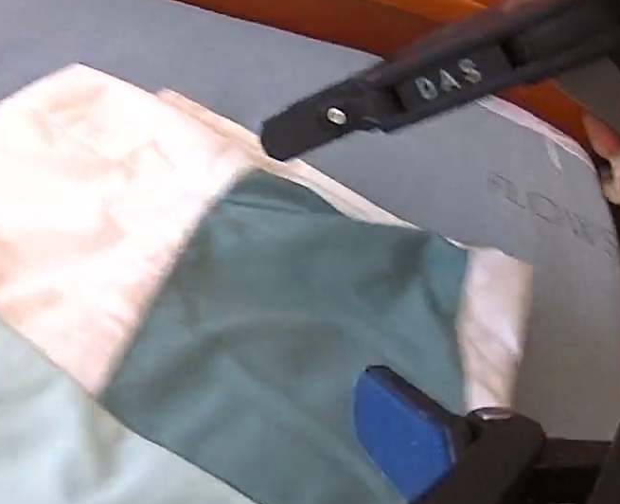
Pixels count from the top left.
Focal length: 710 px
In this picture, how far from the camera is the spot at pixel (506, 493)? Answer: I'd say 8.3 cm.
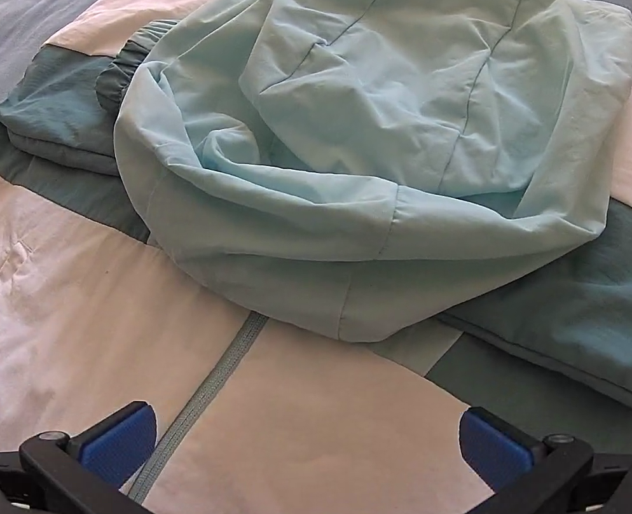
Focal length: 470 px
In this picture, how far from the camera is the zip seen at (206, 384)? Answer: I'd say 18.9 cm.
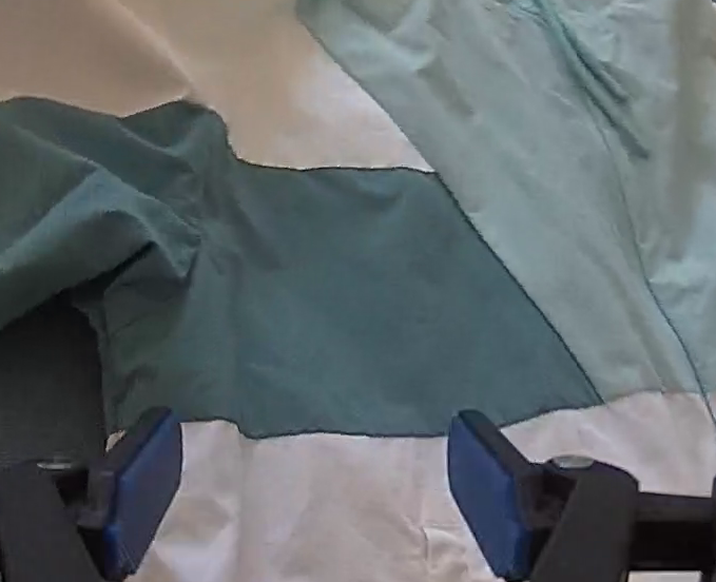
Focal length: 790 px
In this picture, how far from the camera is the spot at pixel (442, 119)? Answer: I'd say 34.3 cm.
